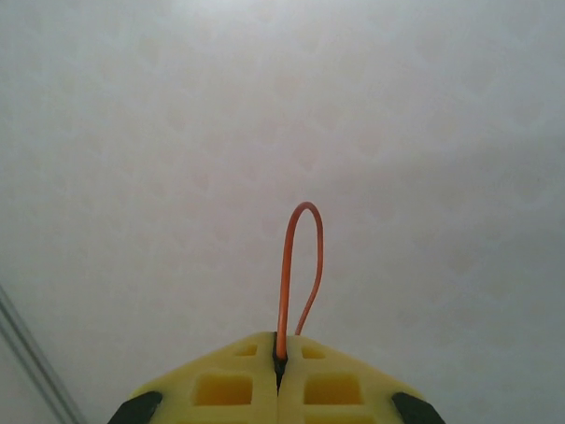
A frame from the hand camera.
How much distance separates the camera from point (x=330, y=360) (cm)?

7.5 cm

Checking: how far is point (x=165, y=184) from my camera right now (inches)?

17.4 in

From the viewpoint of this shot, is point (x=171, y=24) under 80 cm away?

yes

